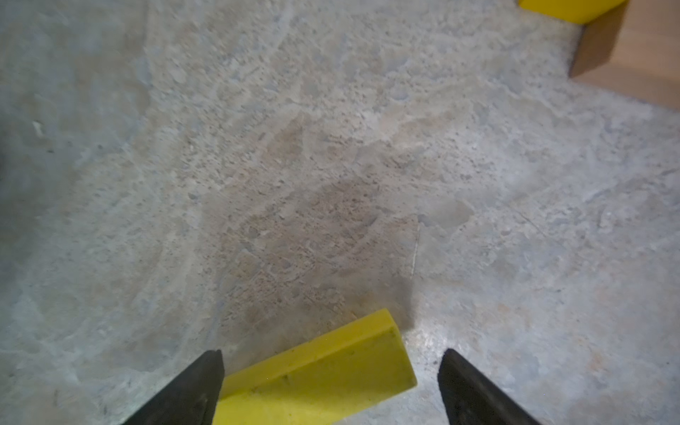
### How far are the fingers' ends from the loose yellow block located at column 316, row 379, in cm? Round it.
1 cm

